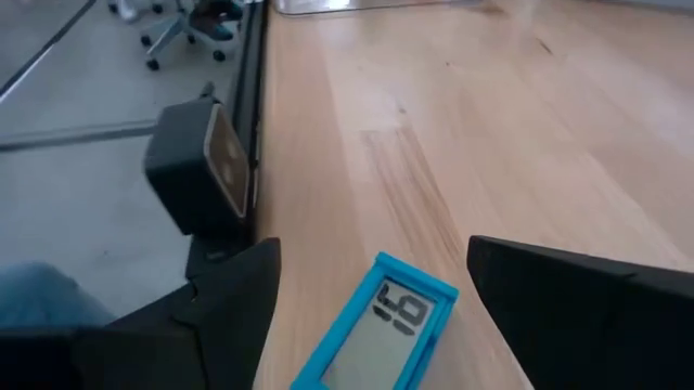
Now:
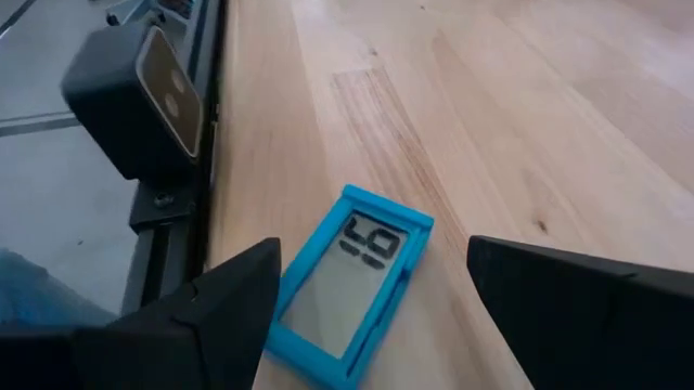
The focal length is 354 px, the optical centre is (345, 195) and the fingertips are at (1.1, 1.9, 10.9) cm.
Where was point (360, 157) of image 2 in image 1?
[389, 217]
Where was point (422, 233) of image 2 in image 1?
[448, 303]
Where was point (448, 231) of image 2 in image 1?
[473, 304]
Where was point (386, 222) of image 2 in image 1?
[415, 290]
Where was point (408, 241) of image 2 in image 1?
[435, 309]
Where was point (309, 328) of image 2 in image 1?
[348, 386]
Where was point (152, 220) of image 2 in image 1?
[204, 272]
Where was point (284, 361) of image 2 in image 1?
out of view
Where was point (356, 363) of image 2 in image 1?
out of view
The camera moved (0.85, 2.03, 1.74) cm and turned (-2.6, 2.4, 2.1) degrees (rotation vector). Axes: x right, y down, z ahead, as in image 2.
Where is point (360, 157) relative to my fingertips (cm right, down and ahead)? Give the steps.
In image 1: (389, 217)
Lens distortion: small
Corrected for the turn = (389, 217) rotated by (2.6, -2.4, -2.1) degrees = (374, 200)
Shift in y = 200 − 157 = 43 px
Pixels from centre = 200 − 195 = 5 px
Depth = (focal length × move down − pixels from centre × move ahead) ÷ shift = (354 × 2.03 − 5 × 1.74) ÷ 43 = (718.62 − 8.7) ÷ 43 = 709.92 ÷ 43 = 16.5 cm
Right of the camera = (x − centre x) × depth ÷ focal length = (360 − 345) × 16.5 ÷ 354 = 0.7 cm
Down from the camera = (y − centre y) × depth ÷ focal length = (157 − 195) × 16.5 ÷ 354 = -1.8 cm
From the fingertips = (right, down, depth) − fingertips = (0.7, -1.8, 16.5) − (1.1, 1.9, 10.9) = (-0.4, -3.7, 5.6) cm
Would the fingertips close on that exact spot? no
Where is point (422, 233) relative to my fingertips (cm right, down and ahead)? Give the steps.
In image 1: (448, 303)
Lens distortion: small
Corrected for the turn = (448, 303) rotated by (2.6, -2.4, -2.1) degrees = (434, 281)
Shift in y = 281 − 233 = 48 px
Pixels from centre = 281 − 195 = 86 px
Depth = (focal length × move down − pixels from centre × move ahead) ÷ shift = (354 × 2.03 − 86 × 1.74) ÷ 48 = (718.62 − 149.64) ÷ 48 = 568.98 ÷ 48 = 11.9 cm
Right of the camera = (x − centre x) × depth ÷ focal length = (422 − 345) × 11.9 ÷ 354 = 2.6 cm
Down from the camera = (y − centre y) × depth ÷ focal length = (233 − 195) × 11.9 ÷ 354 = 1.3 cm
From the fingertips = (right, down, depth) − fingertips = (2.6, 1.3, 11.9) − (1.1, 1.9, 10.9) = (1.5, -0.6, 1.0) cm
Would the fingertips close on that exact spot? maybe
